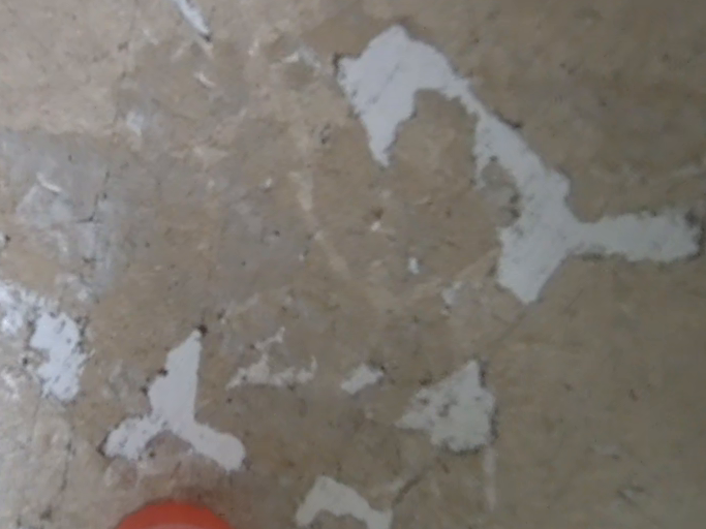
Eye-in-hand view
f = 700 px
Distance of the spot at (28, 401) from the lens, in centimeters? 9.9 centimeters
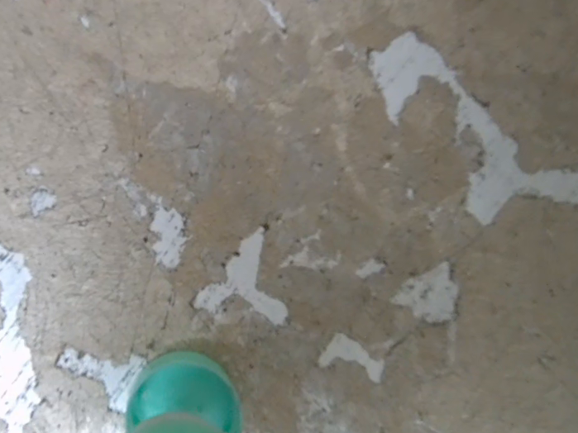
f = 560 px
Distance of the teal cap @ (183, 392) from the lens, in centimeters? 12.1 centimeters
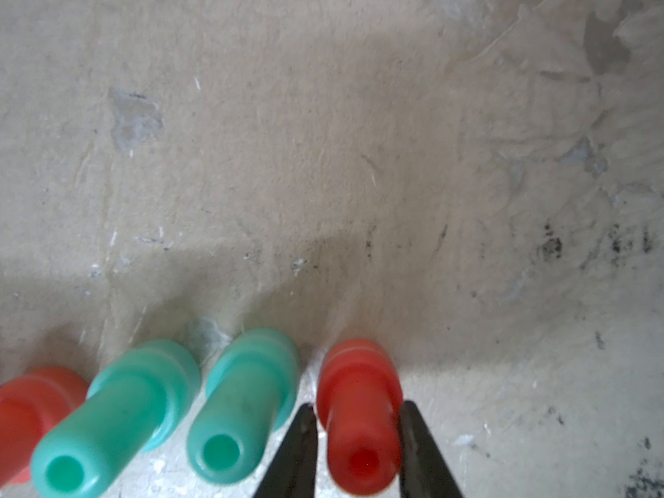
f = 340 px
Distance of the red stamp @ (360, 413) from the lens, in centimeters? 8.7 centimeters
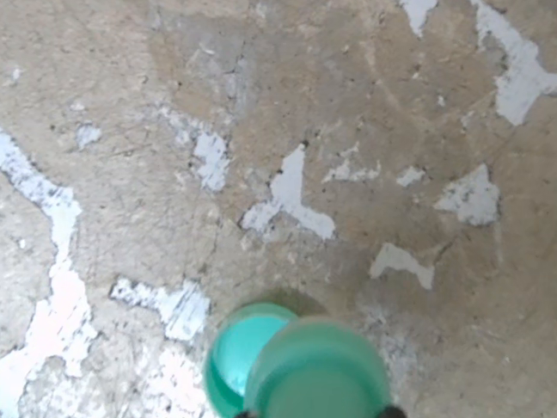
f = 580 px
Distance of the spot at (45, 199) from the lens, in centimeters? 14.1 centimeters
